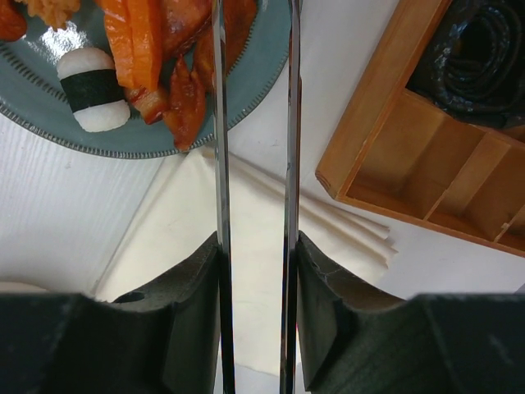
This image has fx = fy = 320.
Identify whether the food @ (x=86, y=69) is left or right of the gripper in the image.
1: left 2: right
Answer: 1
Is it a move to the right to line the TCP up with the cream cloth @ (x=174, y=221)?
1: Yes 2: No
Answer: 2
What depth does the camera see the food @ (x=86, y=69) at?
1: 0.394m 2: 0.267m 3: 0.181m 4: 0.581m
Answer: 3
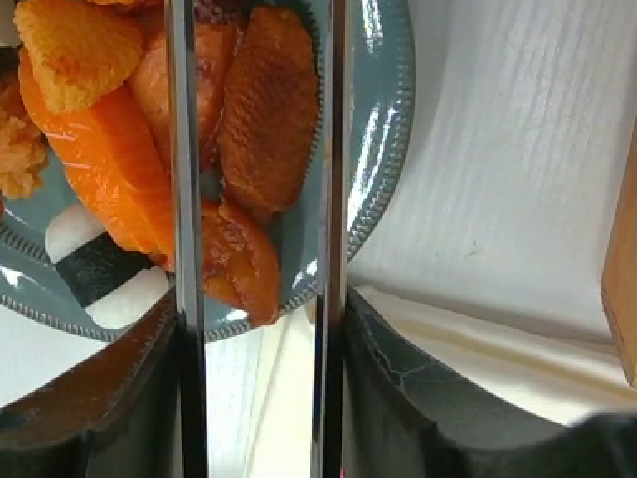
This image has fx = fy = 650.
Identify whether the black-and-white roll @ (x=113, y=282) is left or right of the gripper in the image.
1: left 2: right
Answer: 1
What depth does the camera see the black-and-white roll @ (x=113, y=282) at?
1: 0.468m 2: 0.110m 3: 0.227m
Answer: 3
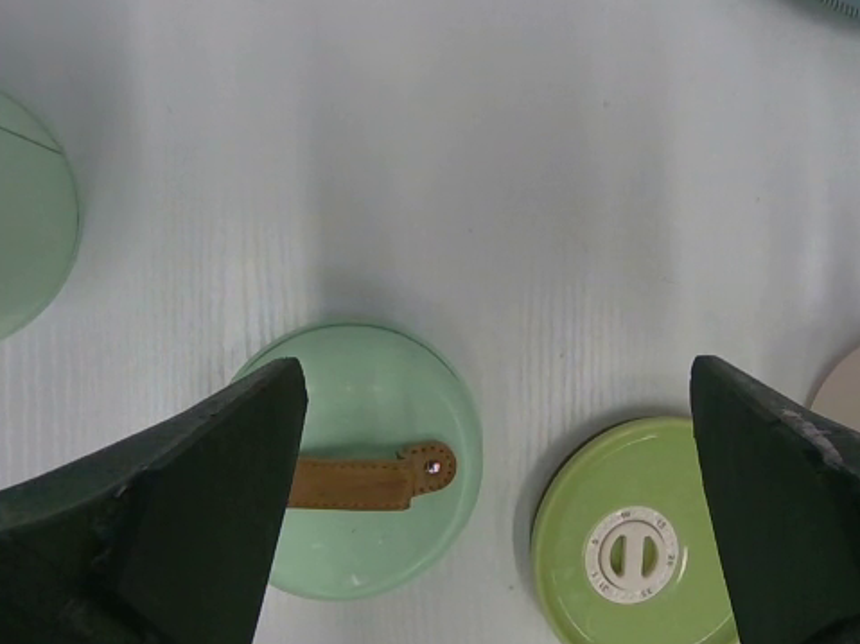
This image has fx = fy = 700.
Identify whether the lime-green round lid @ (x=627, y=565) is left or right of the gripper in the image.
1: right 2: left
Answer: 1
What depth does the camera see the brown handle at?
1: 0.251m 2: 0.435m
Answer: 1
